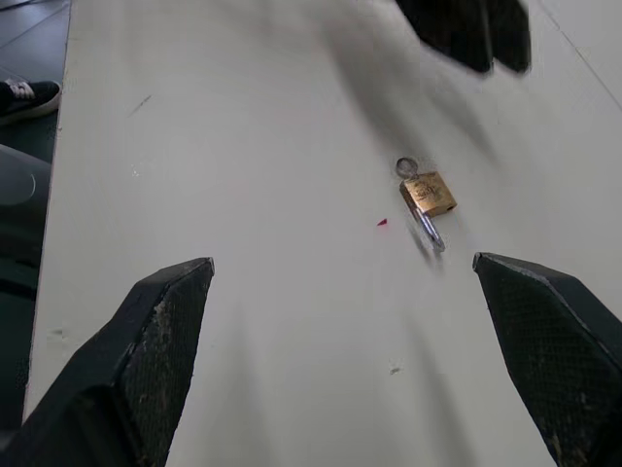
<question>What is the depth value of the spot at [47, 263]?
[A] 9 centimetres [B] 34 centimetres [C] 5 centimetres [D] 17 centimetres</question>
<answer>D</answer>
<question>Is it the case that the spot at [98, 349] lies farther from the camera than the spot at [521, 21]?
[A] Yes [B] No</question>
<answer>B</answer>
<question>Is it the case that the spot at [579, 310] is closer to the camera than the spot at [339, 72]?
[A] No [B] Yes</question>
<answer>B</answer>
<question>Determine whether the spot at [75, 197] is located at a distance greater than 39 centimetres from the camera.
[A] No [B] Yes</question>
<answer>A</answer>
